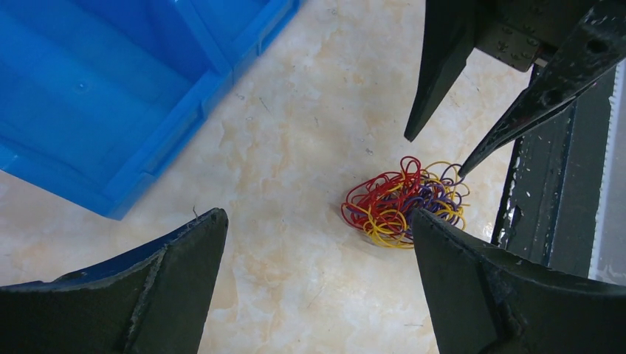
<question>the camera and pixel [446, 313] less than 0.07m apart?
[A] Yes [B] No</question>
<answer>B</answer>
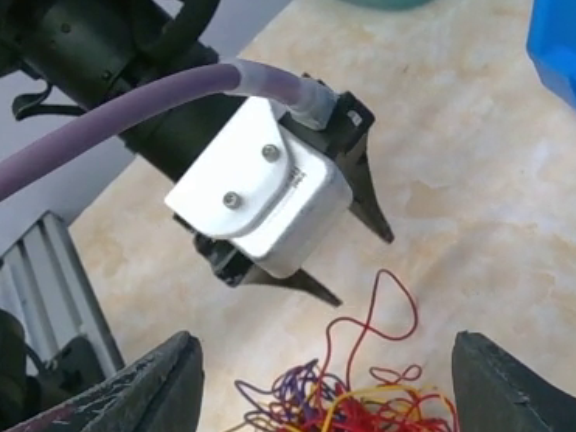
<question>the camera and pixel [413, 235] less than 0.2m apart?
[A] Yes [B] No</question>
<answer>B</answer>
